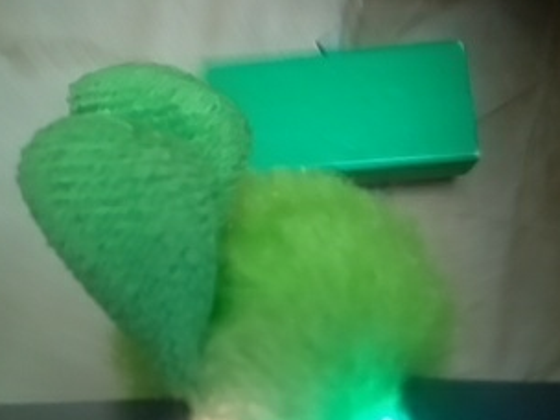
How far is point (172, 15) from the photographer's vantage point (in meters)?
0.167

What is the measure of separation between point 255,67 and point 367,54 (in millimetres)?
28

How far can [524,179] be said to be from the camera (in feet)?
0.550

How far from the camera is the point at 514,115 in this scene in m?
0.169

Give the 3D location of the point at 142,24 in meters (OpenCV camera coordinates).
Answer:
(-0.038, -0.051, 0.167)

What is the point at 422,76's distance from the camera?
0.493 feet

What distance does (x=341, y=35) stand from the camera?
16.7 cm

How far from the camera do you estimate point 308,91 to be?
15.0cm

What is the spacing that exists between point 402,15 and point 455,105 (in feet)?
0.115

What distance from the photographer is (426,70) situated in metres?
0.151

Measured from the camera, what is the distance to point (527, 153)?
0.552 ft

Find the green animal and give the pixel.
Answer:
[301, 277]

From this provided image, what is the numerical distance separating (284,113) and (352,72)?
2.0 centimetres

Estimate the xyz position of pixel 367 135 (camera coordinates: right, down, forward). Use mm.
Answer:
(21, -18, 147)
